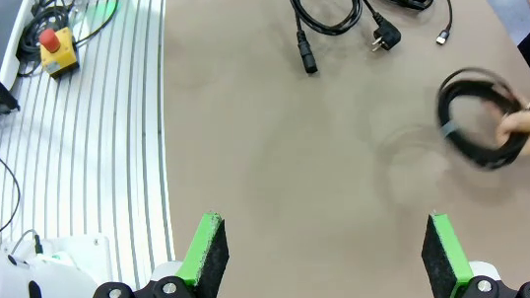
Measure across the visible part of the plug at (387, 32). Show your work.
Physical span ≈ 3.7 cm
Opposite edges: (374, 32), (399, 32)
Span in the image = 399 − 374 = 25 px
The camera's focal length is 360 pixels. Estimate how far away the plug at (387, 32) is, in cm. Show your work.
Distance from the camera = focal length × physical span ÷ span in the image = 360 × 3.7 ÷ 25 = 53.3 cm
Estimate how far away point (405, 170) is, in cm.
43.5
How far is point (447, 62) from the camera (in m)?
0.525
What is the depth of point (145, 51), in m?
0.666
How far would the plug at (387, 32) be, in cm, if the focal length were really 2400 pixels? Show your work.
Distance from the camera = focal length × physical span ÷ span in the image = 2400 × 3.7 ÷ 25 = 355.2 cm
